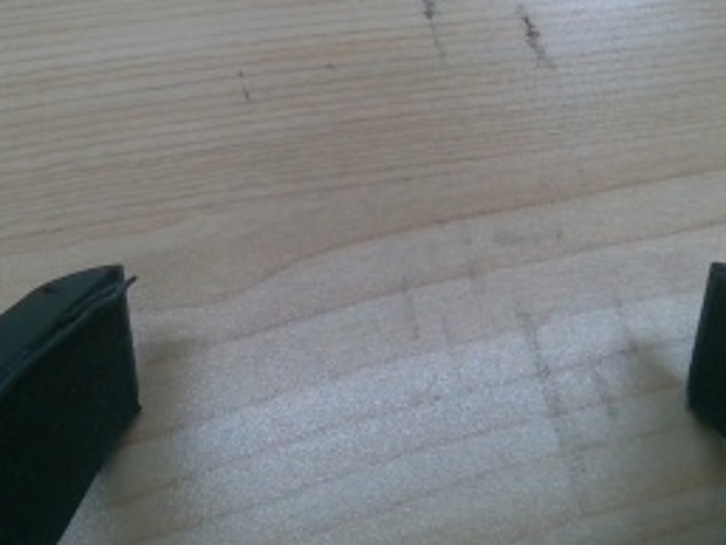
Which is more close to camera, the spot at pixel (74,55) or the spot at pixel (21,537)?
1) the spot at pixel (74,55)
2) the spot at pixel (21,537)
2)
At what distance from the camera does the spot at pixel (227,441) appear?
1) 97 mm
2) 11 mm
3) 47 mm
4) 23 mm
1)
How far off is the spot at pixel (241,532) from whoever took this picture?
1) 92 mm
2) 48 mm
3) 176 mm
1)
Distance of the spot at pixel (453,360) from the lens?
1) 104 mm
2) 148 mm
1)
